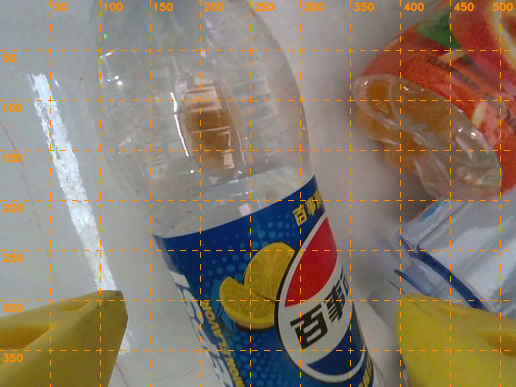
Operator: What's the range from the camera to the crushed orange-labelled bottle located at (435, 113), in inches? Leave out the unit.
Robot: 3.6
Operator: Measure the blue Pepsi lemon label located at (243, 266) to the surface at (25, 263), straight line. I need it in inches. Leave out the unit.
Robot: 4.0
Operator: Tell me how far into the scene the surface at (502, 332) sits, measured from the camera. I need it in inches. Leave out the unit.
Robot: 2.8
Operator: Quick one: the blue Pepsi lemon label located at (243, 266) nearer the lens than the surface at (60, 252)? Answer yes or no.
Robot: yes
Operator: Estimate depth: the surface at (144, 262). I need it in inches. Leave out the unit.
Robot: 5.4
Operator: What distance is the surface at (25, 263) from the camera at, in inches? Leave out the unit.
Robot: 5.1
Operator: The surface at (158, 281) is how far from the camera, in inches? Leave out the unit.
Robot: 5.5
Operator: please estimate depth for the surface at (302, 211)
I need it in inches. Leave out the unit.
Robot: 3.6
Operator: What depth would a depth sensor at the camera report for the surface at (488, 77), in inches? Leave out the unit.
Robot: 3.3
